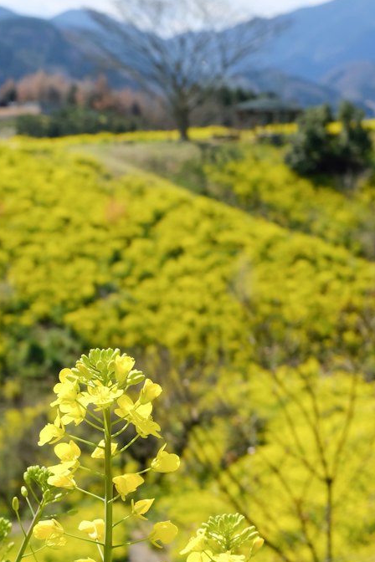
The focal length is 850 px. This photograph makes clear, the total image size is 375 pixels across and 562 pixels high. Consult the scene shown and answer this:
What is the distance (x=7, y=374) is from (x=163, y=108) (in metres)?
26.8

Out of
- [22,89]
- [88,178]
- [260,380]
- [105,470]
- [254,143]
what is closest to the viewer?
[105,470]

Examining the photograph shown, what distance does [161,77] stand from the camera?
3416 centimetres

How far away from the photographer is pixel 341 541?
11.1 m

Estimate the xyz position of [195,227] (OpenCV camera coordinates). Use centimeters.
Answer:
(19, -133, 2178)

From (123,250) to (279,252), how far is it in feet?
12.6

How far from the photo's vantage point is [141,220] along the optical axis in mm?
21917

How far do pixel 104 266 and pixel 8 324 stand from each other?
3.17m

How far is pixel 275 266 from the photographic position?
67.2ft

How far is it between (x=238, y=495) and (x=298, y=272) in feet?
33.6

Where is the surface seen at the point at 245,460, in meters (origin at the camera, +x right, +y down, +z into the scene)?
(0.96, 2.97, 13.95)

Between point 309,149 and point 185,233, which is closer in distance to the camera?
point 185,233

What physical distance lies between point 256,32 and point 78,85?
3489 cm

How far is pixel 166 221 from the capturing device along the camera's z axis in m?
22.0

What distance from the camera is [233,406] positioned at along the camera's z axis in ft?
42.6

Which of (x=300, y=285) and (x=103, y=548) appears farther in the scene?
(x=300, y=285)

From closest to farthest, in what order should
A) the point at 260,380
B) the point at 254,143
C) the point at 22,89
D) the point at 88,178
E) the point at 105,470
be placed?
the point at 105,470 < the point at 260,380 < the point at 88,178 < the point at 254,143 < the point at 22,89

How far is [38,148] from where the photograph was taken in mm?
26968

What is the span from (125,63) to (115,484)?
33.8 meters

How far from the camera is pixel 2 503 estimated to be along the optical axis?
12.5 m

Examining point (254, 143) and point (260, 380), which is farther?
point (254, 143)

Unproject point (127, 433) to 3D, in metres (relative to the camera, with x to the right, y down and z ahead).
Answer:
(-0.92, 2.34, 12.86)

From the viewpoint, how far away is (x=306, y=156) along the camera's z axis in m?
26.3
